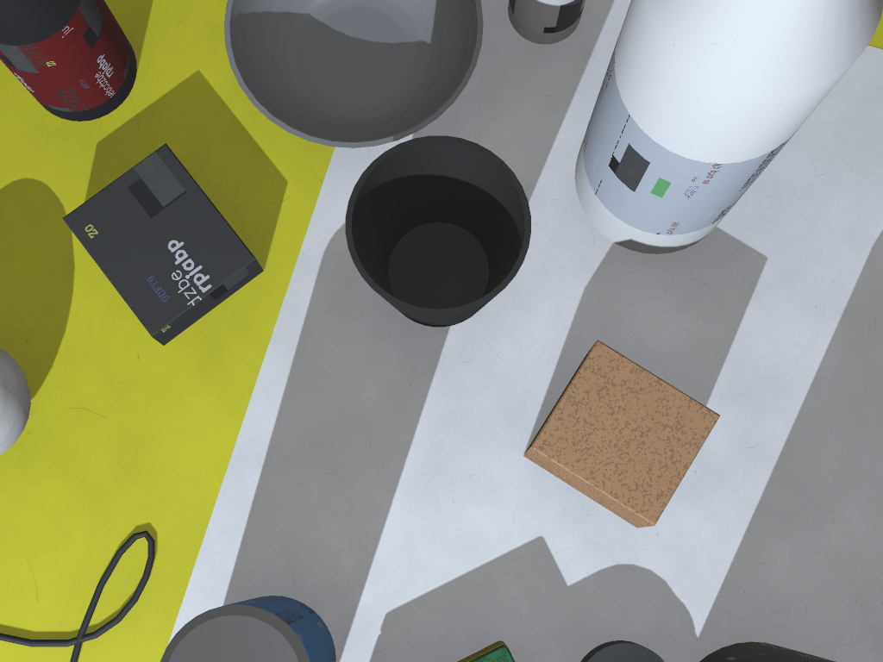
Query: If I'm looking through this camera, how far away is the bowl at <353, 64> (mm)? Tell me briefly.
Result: Depth: 673 millimeters.
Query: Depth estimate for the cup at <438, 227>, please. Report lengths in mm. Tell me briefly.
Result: 656 millimeters, roughly.
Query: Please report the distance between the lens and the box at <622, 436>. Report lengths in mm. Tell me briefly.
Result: Roughly 585 millimeters.
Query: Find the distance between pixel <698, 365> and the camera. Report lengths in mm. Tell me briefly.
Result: That's 646 millimeters.
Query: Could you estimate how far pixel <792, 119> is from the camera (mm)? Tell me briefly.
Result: Pixel <792, 119> sits about 464 millimeters away.
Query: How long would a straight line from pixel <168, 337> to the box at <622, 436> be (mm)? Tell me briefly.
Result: Roughly 247 millimeters.
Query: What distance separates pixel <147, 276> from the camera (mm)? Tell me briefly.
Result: Looks like 626 millimeters.
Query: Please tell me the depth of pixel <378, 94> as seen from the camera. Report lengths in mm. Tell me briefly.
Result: Approximately 670 millimeters.
